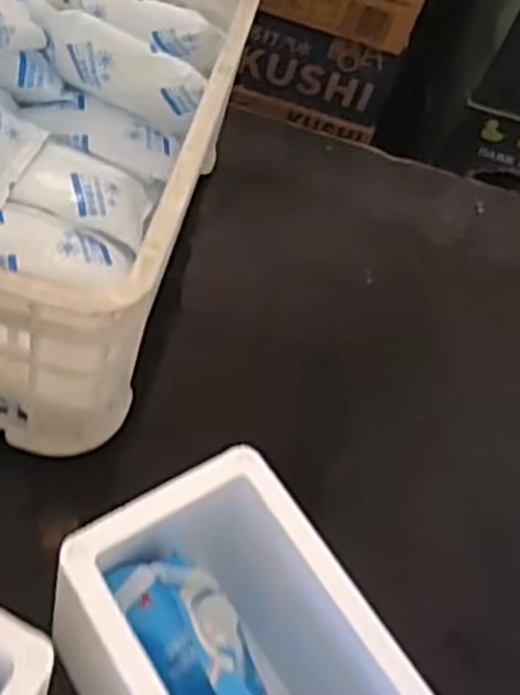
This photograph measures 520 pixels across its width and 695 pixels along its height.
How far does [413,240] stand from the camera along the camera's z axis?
31.45 inches

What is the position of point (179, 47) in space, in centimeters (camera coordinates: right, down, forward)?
(-6.8, -25.6, 67.2)

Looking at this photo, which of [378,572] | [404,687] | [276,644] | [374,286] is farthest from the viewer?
[374,286]

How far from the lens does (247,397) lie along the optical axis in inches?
25.31

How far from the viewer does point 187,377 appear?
2.115ft

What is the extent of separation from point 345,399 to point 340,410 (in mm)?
12

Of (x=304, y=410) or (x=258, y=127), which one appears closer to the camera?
(x=304, y=410)

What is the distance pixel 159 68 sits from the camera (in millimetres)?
613

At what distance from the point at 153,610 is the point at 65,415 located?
0.18 m

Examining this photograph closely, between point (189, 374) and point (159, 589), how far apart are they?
0.23 meters

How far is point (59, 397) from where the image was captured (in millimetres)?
533

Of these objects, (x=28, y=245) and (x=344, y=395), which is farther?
(x=344, y=395)

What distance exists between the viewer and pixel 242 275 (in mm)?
708

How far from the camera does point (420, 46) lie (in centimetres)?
130.2

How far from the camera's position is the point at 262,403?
64.1cm

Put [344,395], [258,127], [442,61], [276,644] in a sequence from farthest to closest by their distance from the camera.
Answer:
[442,61], [258,127], [344,395], [276,644]

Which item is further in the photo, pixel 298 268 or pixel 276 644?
pixel 298 268

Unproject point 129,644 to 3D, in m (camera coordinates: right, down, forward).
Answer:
(-0.062, 0.140, 0.397)

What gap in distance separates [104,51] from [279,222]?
0.24m

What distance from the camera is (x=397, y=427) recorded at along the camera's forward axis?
26.26 inches

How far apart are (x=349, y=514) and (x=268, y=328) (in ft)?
0.53

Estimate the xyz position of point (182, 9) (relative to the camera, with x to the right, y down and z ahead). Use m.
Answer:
(-0.066, -0.287, 0.666)

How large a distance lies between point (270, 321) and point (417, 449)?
15.3 centimetres
